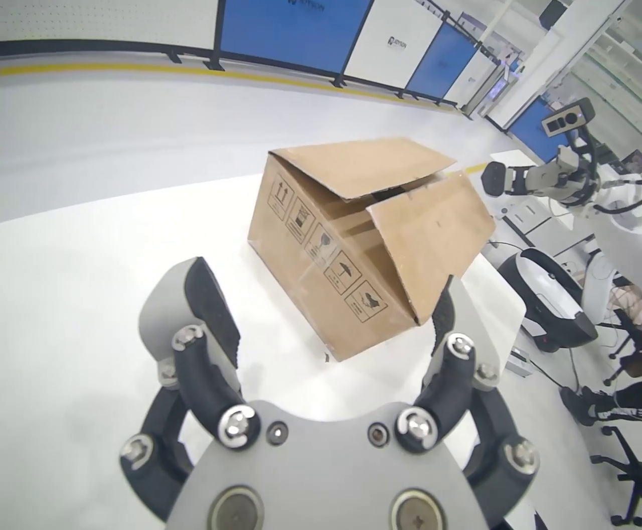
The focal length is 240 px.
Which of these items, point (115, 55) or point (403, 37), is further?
point (403, 37)

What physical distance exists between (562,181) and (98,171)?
1.585 m

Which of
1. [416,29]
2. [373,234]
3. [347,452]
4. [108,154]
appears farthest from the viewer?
[416,29]

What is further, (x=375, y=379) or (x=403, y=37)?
(x=403, y=37)

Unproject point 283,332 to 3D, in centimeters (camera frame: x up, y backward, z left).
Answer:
(-9.4, -33.1, 6.0)

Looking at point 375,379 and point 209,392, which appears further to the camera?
point 375,379

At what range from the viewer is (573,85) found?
405.8 cm

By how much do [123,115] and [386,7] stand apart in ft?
9.339

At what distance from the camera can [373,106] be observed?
2.994m

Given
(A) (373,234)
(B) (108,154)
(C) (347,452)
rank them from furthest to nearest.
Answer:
(B) (108,154) > (A) (373,234) > (C) (347,452)

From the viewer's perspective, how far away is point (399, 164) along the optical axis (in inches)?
12.34

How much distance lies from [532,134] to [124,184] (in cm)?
704.0

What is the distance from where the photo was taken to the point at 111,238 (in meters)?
0.300

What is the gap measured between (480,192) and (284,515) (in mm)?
3402

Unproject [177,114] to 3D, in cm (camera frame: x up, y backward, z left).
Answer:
(95.4, -146.0, 95.7)

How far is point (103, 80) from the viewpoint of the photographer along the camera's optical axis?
1343mm

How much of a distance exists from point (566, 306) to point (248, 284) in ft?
6.461

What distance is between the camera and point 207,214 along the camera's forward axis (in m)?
0.381

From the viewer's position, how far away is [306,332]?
343 millimetres

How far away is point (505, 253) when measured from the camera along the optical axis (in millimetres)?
2122

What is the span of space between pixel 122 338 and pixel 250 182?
32.0cm

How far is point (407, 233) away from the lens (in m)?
0.240

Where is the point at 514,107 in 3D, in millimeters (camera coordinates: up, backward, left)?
(3244, -4614, -3826)
